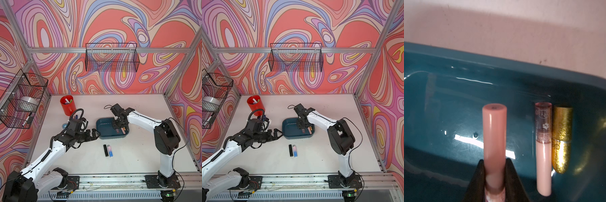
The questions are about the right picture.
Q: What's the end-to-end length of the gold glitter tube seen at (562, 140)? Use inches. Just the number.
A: 2.9
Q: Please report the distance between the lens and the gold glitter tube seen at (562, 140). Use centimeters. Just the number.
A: 12.4
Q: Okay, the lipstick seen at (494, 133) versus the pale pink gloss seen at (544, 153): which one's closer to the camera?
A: lipstick
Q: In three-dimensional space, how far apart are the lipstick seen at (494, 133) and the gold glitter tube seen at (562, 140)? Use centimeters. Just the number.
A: 8.9
